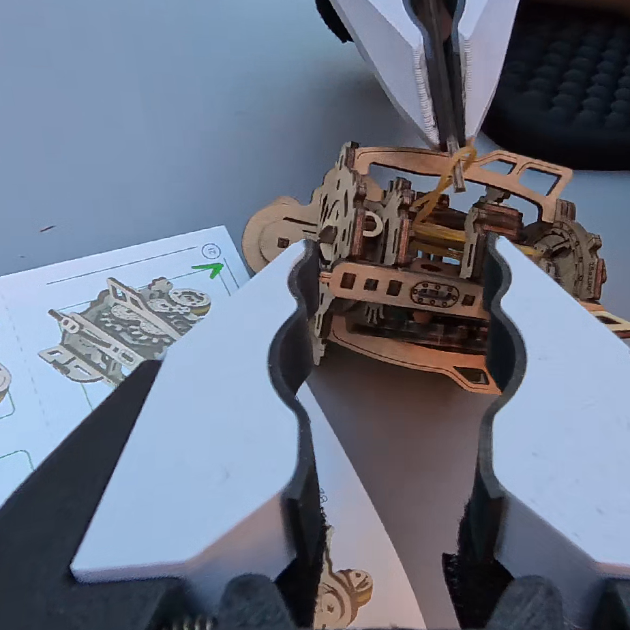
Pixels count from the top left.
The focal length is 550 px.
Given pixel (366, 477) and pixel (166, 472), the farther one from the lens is pixel (366, 477).
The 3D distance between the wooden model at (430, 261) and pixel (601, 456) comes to 0.09 m.
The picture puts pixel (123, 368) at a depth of 0.18 m.
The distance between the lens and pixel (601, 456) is 0.07 m.
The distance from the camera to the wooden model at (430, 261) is 0.15 m.
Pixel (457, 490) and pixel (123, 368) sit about 0.11 m from each other.
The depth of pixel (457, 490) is 0.18 m.
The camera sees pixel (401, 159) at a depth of 0.16 m.
